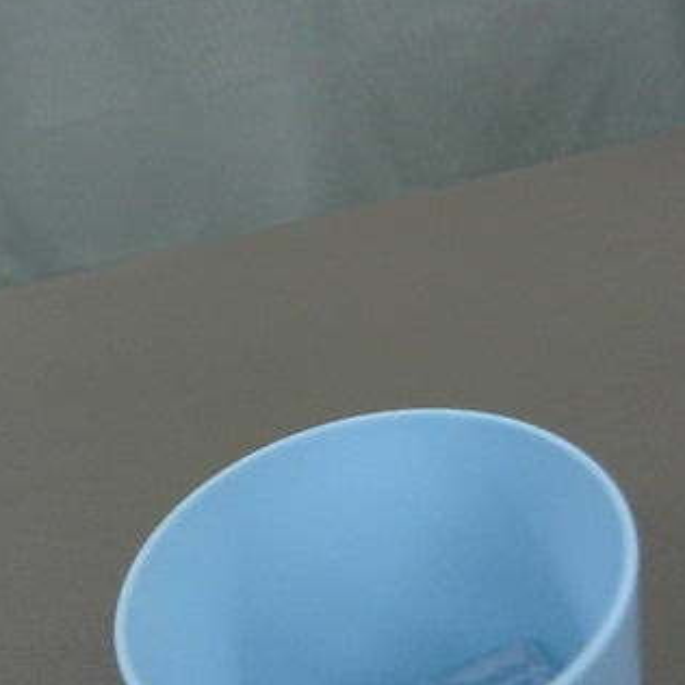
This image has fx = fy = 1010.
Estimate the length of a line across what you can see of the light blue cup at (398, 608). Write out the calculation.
Actual size ≈ 7.4 cm
Edges: (118, 608), (636, 608)
Size in the image = 636 - 118 = 518 px
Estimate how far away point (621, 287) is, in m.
0.379
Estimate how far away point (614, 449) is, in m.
0.291
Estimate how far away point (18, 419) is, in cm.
41.3
